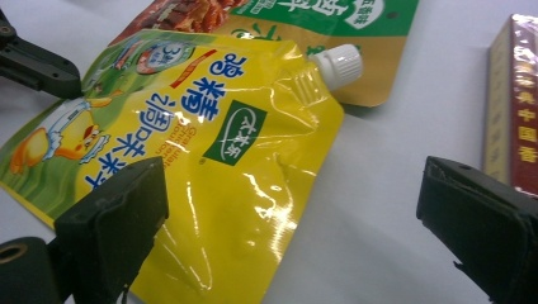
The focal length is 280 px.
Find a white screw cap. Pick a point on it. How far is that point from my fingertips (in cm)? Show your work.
Where the fingertips would meet: at (290, 167), depth ≈ 11.2 cm
White screw cap: at (339, 61), depth ≈ 14.6 cm
Forward = object depth − fingertip depth = 14.6 − 11.2 = 3.4 cm
Right of the fingertips ≈ 2.9 cm
Down from the fingertips ≈ -5.4 cm
Straight-line distance = √(forward² + right² + down²) = √(3.4² + 2.9² + (-5.4)²) = 7.0 cm
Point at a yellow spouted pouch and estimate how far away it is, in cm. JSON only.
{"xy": [216, 103], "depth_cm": 14.2}
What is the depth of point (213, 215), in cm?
12.2
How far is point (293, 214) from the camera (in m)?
0.12
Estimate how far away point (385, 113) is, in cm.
16.2
